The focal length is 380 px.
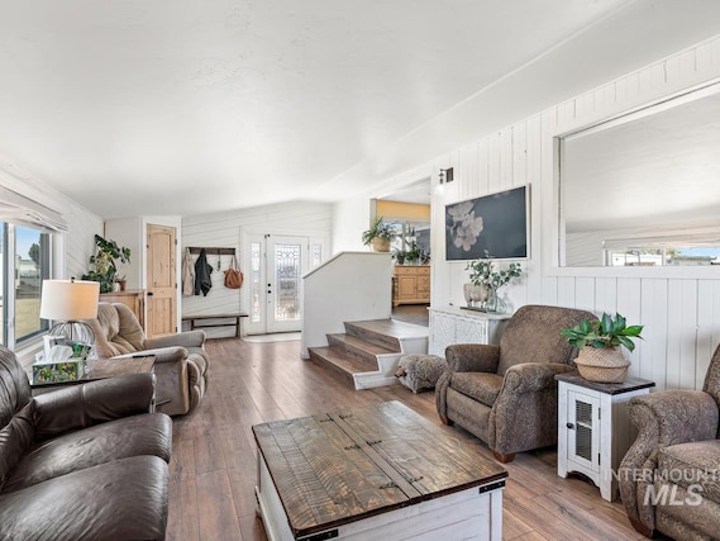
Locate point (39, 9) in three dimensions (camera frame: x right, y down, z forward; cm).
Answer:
(-109, -89, 126)

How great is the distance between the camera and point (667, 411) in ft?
6.01

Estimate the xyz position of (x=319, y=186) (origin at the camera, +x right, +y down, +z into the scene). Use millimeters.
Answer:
(-665, -1348, 6162)

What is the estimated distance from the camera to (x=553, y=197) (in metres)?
3.31

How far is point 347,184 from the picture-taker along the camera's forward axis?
19.9ft

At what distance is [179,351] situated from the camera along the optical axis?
10.1 feet

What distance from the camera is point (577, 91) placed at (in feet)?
9.71

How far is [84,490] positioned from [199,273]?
19.5 feet

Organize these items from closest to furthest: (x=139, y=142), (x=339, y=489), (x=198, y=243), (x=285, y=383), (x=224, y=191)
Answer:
1. (x=339, y=489)
2. (x=139, y=142)
3. (x=285, y=383)
4. (x=224, y=191)
5. (x=198, y=243)

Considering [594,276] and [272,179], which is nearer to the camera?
[594,276]

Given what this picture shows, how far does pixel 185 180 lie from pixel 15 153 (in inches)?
63.5

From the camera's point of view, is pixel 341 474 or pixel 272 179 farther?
pixel 272 179

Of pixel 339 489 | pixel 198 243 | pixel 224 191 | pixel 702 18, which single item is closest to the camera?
pixel 339 489

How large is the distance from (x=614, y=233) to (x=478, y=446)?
1995 mm

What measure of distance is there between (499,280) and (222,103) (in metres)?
2.81

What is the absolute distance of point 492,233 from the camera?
12.8 ft

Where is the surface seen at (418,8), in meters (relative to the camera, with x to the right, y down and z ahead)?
(0.26, -1.18, 1.74)

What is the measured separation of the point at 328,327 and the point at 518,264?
9.46 ft

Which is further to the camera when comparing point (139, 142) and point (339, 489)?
point (139, 142)

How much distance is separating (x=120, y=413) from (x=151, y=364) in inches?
24.0

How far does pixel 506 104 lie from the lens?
10.3 ft

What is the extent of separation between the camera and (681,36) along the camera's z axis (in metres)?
2.24

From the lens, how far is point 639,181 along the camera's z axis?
10.4 feet
